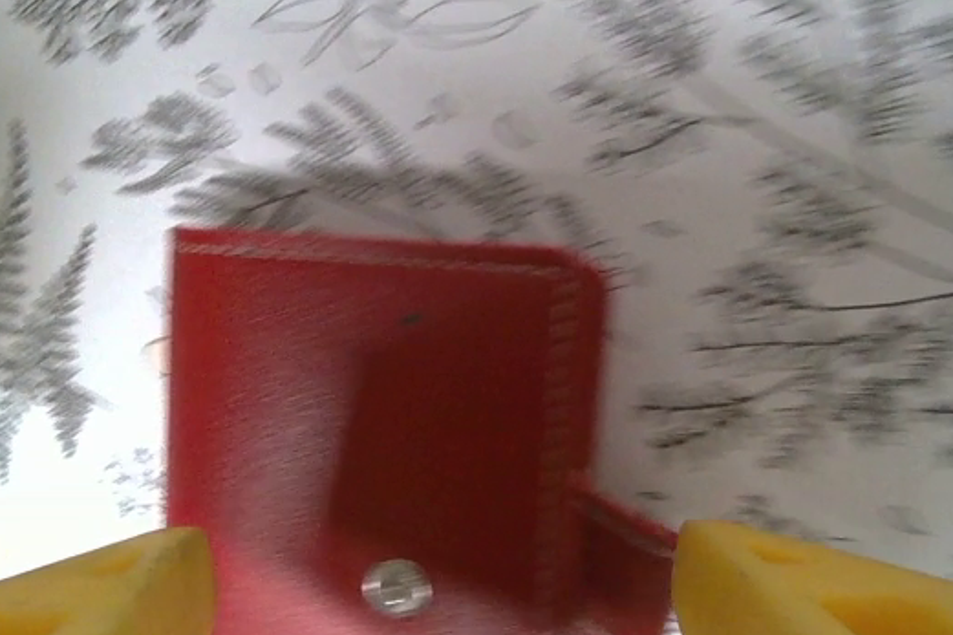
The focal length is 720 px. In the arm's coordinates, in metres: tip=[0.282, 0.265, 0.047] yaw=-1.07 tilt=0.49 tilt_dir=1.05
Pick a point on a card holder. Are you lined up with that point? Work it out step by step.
Card holder: at (383, 399)
Spot straight below the gripper: (462, 528)
Offset right in the picture ≈ -0.011 m
Offset up in the picture ≈ 0.018 m
Picture right, in the arm's axes = (cos(yaw), sin(yaw)) = (cos(-1.07), sin(-1.07)) = (0.480, -0.877)
Picture up, in the arm's axes = (-sin(yaw), cos(yaw)) = (0.877, 0.480)
Move = offset right × picture right + offset up × picture up = -0.011 × (0.480, -0.877) + 0.018 × (0.877, 0.480) = (0.011, 0.018) m
Goal = tip + move = (0.282, 0.265) + (0.011, 0.018) = (0.293, 0.283) m
Length of the move = √(0.011² + 0.018²) = 0.021 m
Lined up (within 0.02 m)? 0.021 ≥ 0.02, so no
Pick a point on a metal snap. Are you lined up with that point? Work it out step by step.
Metal snap: at (396, 586)
Spot straight below the gripper: (462, 528)
Offset right in the picture ≈ -0.010 m
Offset up in the picture ≈ -0.010 m
Picture right, in the arm's axes = (cos(yaw), sin(yaw)) = (cos(-1.07), sin(-1.07)) = (0.480, -0.877)
Picture up, in the arm's axes = (-sin(yaw), cos(yaw)) = (0.877, 0.480)
Move = offset right × picture right + offset up × picture up = -0.010 × (0.480, -0.877) + (-0.010) × (0.877, 0.480) = (-0.014, 0.004) m
Goal = tip + move = (0.282, 0.265) + (-0.014, 0.004) = (0.268, 0.269) m
Length of the move = √((-0.014)² + 0.004²) = 0.015 m
Lined up (within 0.02 m)? 0.015 < 0.02, so yes
